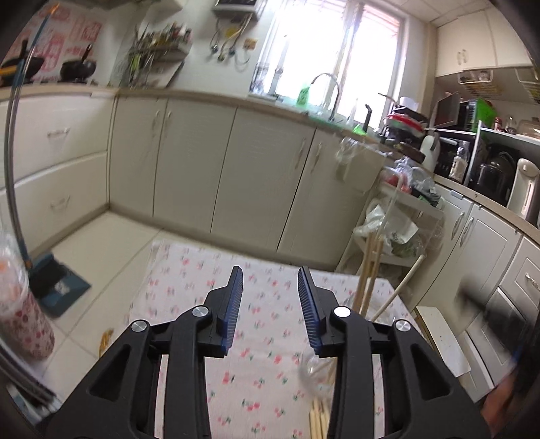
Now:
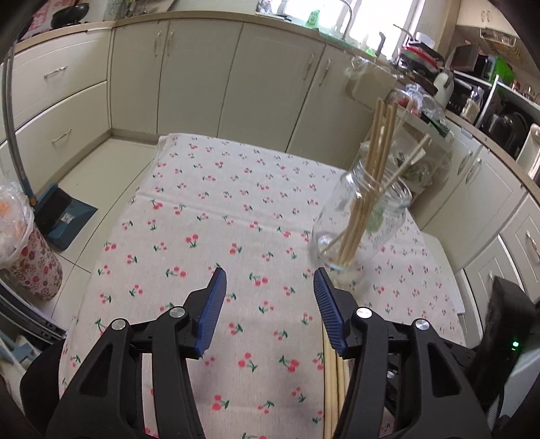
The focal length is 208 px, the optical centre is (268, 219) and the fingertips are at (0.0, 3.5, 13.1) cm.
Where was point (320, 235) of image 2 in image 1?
[311, 356]
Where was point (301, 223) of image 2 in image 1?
[292, 346]
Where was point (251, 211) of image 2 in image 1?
[242, 338]
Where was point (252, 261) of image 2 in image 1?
[244, 389]
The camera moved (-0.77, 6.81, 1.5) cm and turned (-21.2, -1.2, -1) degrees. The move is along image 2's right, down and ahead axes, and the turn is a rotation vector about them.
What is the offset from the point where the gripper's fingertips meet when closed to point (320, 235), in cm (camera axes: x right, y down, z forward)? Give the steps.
Same point in image 1: (311, 356)
Lens distortion: too large to triangulate
Estimated depth ~ 23.6 cm
Right of the camera ~ 6.1 cm
Down from the camera ~ 1.8 cm
From the fingertips = (right, down, depth) - fingertips = (6.1, 1.8, 23.6) - (0.0, 3.5, 13.1) = (6.1, -1.7, 10.5) cm
Between the fingers? no
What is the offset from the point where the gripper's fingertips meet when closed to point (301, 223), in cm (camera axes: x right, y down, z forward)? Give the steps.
Same point in image 1: (292, 346)
Lens distortion: too large to triangulate
Estimated depth ~ 27.7 cm
Right of the camera = (x - centre x) * depth / focal length = (301 - 268) * 27.7 / 208 = 4.4 cm
Down from the camera = (y - centre y) * depth / focal length = (223 - 219) * 27.7 / 208 = 0.5 cm
From the fingertips = (right, down, depth) - fingertips = (4.4, 0.5, 27.7) - (0.0, 3.5, 13.1) = (4.4, -3.0, 14.6) cm
Between the fingers? no
